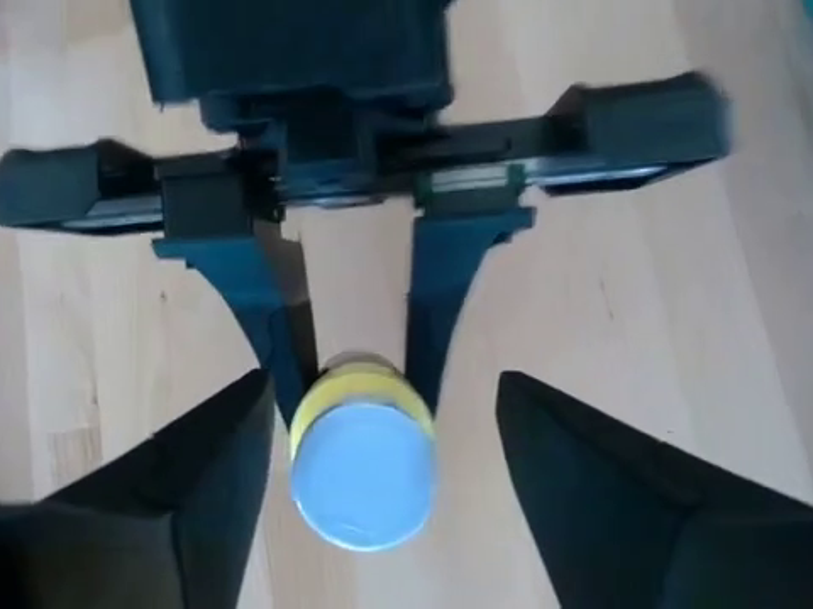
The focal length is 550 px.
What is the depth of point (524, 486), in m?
0.094
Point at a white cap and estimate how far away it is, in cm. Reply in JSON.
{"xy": [363, 474], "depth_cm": 9.7}
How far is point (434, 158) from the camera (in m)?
0.139
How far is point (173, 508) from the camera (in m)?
0.058
